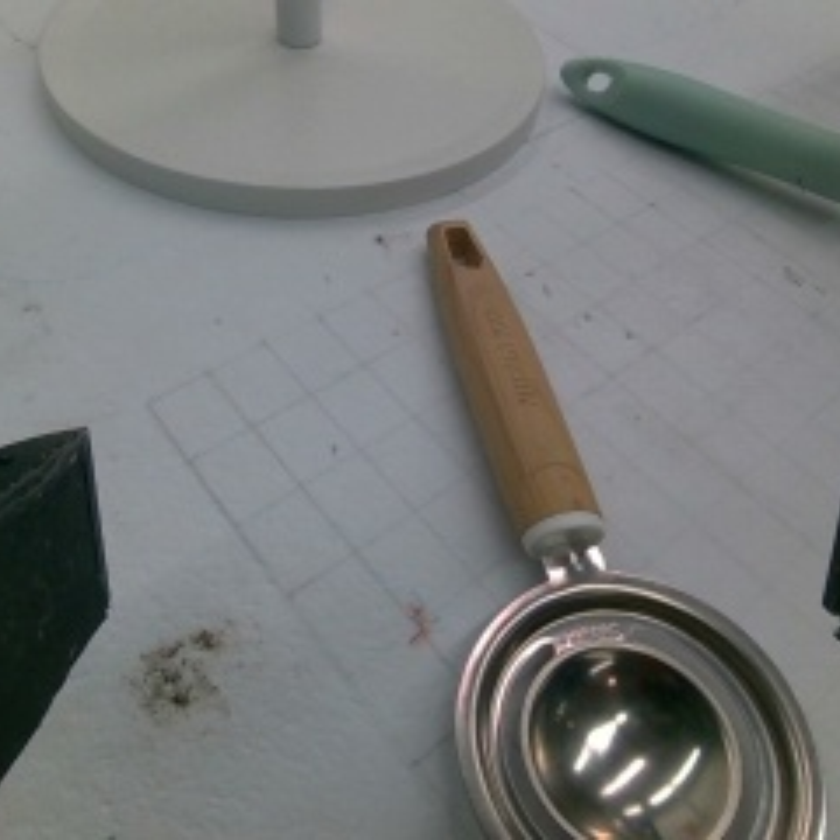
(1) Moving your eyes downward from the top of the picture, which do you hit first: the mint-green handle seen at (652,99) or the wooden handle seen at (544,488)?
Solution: the mint-green handle
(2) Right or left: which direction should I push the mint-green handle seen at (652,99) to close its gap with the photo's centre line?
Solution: left
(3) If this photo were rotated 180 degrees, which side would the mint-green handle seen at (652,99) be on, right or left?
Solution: left
